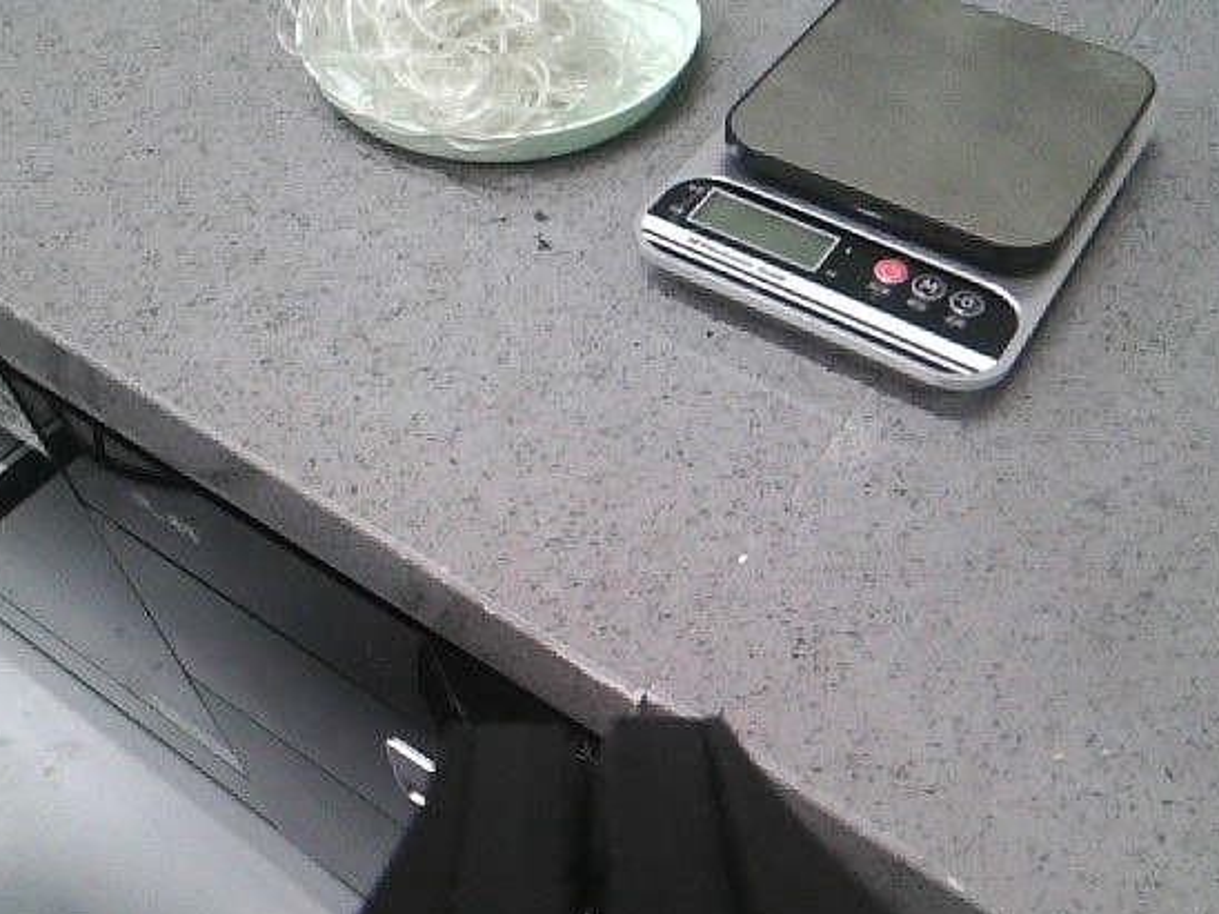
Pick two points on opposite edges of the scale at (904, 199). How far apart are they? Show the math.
Physical span ≈ 14.2 cm
Edges: (743, 96), (1085, 247)
Span in the image = √((1085 − 743)² + (247 − 96)²) = 374 px
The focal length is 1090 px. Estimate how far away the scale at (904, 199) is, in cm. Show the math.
Depth = focal length × physical span / span in the image = 1090 × 14.2 / 374 = 41.4 cm
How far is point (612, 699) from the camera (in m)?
0.333
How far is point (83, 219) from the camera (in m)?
0.453
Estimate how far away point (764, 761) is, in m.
0.313
